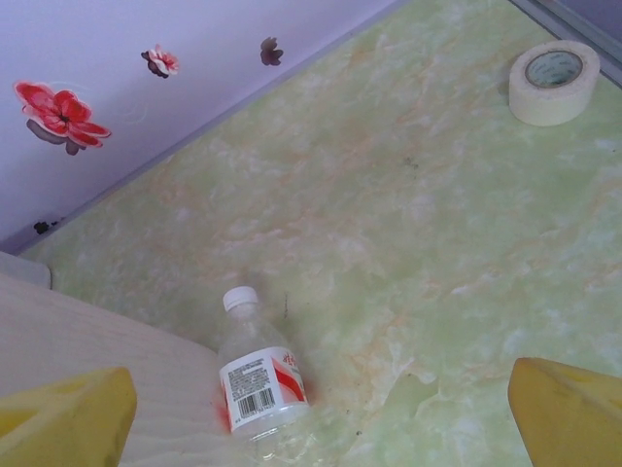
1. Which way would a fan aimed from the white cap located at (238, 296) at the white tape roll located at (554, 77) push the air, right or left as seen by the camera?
Right.
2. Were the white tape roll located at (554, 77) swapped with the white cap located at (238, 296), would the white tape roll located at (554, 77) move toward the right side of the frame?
No.
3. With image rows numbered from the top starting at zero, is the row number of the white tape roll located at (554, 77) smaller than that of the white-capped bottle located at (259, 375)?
Yes.
